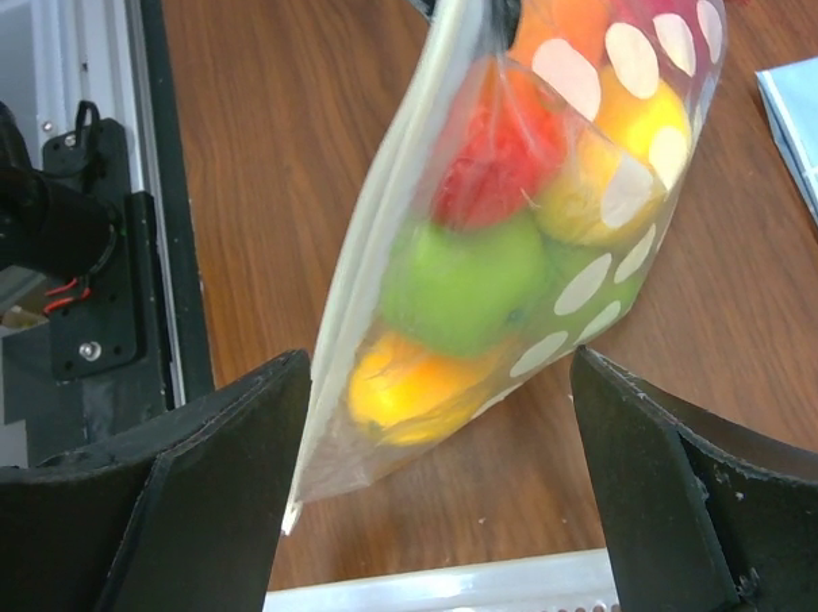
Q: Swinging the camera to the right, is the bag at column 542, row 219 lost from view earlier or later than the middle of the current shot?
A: later
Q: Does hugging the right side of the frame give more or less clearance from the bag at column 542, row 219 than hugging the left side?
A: less
